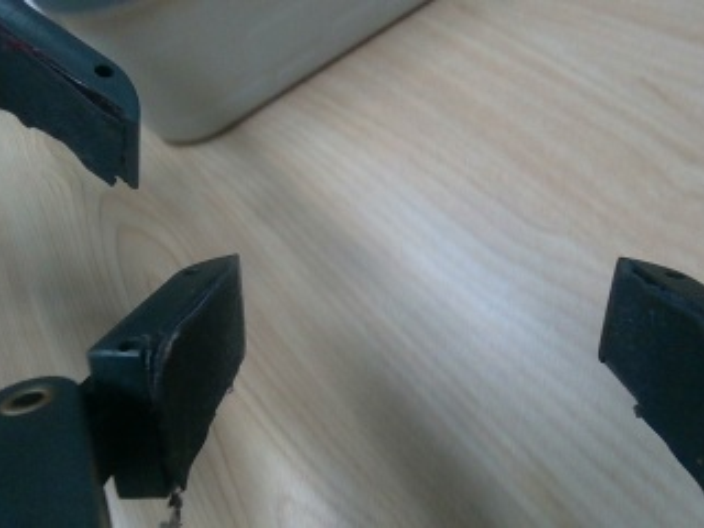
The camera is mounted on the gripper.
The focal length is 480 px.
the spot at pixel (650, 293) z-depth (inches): 3.0
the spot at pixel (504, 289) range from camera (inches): 6.5
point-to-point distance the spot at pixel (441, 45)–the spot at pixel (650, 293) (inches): 8.6
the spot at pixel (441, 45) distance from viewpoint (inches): 10.1
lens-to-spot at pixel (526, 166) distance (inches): 7.7
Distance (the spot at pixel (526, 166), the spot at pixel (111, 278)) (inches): 7.2
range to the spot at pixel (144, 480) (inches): 2.6
